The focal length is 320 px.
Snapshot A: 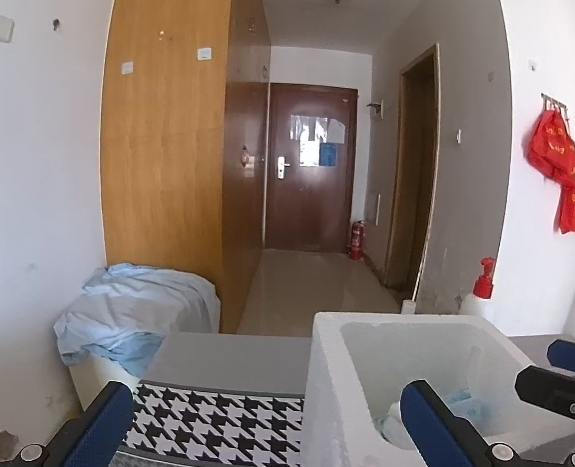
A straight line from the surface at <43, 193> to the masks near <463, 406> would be 127 cm long.
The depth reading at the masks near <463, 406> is 21 cm.
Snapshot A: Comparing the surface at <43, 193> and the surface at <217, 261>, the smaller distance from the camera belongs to the surface at <43, 193>.
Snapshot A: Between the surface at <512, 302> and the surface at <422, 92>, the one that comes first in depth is the surface at <512, 302>.
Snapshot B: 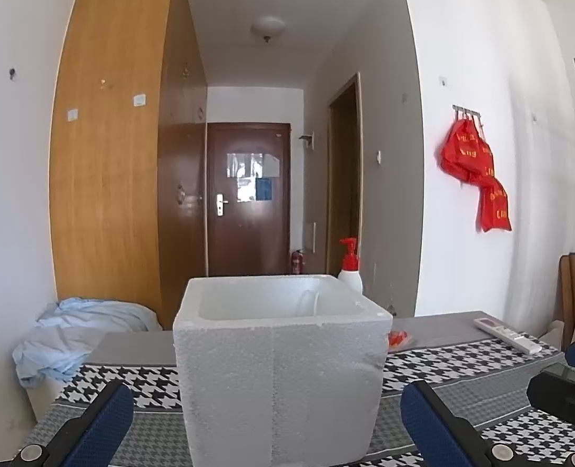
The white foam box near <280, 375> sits 23 cm from the camera.
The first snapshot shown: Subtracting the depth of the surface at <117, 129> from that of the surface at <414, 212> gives 145 cm.
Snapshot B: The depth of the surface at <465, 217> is 155 cm.
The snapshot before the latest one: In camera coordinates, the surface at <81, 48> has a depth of 99 cm.
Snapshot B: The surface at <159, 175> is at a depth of 145 cm.
